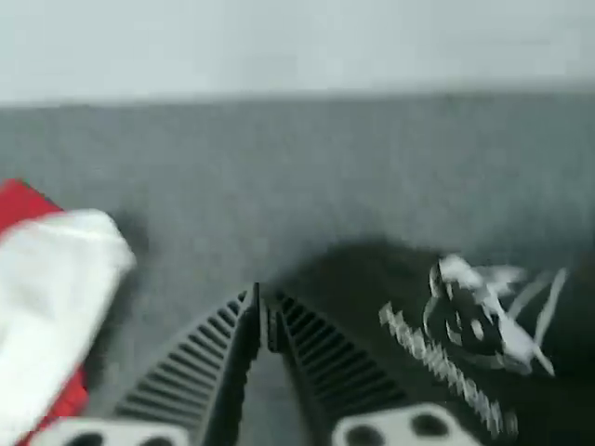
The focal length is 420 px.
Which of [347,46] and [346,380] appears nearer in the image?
[346,380]

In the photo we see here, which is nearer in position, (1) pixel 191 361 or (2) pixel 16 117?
(1) pixel 191 361

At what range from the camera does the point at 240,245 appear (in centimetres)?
37.5

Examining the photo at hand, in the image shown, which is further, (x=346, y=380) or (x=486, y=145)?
(x=486, y=145)

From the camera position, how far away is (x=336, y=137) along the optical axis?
0.413 meters

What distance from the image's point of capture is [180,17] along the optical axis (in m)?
0.392

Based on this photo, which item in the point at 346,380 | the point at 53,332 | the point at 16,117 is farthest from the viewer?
the point at 16,117

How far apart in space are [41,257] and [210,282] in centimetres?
12.9

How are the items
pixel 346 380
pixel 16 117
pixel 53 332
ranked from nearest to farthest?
1. pixel 346 380
2. pixel 53 332
3. pixel 16 117

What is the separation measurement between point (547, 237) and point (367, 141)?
190 mm

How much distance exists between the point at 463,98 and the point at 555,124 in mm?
96

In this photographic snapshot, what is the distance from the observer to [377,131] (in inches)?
16.27

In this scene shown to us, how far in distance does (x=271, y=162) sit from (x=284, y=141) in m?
0.025

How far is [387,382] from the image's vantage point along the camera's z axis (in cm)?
8.8

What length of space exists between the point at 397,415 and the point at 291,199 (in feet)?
1.057

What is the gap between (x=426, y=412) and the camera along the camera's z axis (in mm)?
75

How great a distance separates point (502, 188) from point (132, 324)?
0.356m

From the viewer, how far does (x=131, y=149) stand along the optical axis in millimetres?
416

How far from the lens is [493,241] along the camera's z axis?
0.392 metres

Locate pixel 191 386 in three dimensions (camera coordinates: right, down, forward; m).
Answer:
(-0.020, 0.034, 0.087)

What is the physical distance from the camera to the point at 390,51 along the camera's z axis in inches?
17.22

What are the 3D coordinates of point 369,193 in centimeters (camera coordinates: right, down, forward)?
(7.6, -2.5, 39.5)

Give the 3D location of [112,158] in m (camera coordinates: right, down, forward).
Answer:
(-0.171, -0.060, 0.413)
